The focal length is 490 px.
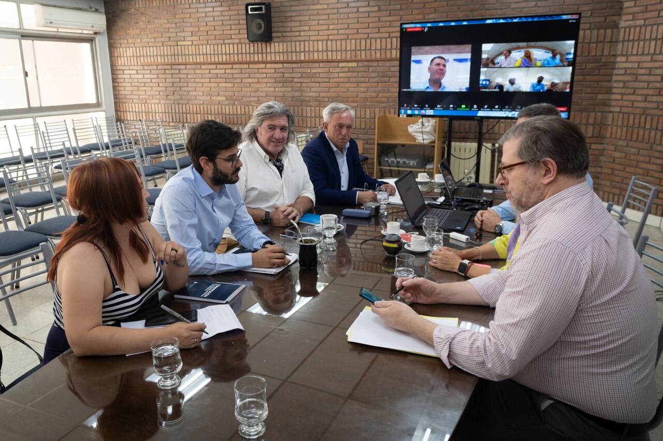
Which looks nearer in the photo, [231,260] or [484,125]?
[231,260]

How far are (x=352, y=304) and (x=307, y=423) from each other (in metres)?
0.67

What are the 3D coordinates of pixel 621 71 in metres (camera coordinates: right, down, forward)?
(3.56, -1.84, 6.00)

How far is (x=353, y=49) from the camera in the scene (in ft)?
24.0

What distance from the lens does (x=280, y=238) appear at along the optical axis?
8.52ft

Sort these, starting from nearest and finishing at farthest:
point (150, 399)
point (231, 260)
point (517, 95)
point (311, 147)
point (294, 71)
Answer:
1. point (150, 399)
2. point (231, 260)
3. point (311, 147)
4. point (517, 95)
5. point (294, 71)

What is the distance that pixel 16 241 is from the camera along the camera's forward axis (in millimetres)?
3447

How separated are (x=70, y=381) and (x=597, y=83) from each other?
676cm

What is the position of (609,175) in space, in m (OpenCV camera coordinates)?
(3.57, -0.58, 6.26)

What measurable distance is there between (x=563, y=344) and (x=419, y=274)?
76cm

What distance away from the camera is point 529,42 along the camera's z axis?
487 cm

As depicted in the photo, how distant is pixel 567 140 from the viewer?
1379 millimetres

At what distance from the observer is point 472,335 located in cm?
136

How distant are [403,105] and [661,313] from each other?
325cm

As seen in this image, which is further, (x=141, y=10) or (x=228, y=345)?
(x=141, y=10)

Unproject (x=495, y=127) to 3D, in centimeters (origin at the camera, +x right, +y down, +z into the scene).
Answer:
(228, -129, 675)

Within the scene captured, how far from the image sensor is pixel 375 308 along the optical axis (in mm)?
1583

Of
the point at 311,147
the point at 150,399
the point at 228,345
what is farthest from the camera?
the point at 311,147

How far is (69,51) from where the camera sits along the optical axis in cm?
876

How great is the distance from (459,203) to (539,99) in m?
2.27

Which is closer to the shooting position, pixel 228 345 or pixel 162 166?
pixel 228 345

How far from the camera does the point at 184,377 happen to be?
133 centimetres

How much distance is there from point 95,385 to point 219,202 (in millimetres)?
1325
